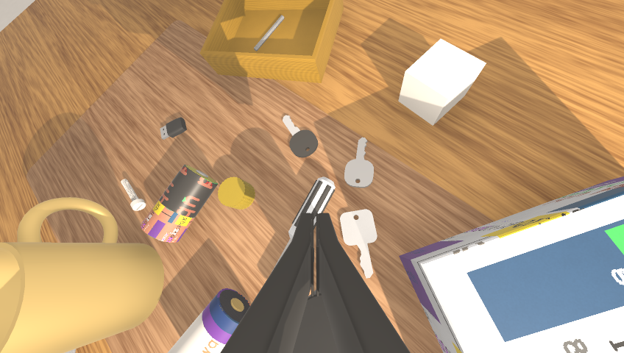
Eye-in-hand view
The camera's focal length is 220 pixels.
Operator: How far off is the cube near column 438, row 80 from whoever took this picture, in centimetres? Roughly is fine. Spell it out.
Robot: sixteen centimetres
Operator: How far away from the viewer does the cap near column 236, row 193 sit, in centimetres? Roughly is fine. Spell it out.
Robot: nineteen centimetres
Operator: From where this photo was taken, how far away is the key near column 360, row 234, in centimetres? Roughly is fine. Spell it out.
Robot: seventeen centimetres
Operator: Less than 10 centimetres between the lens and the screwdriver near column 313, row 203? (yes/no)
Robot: no
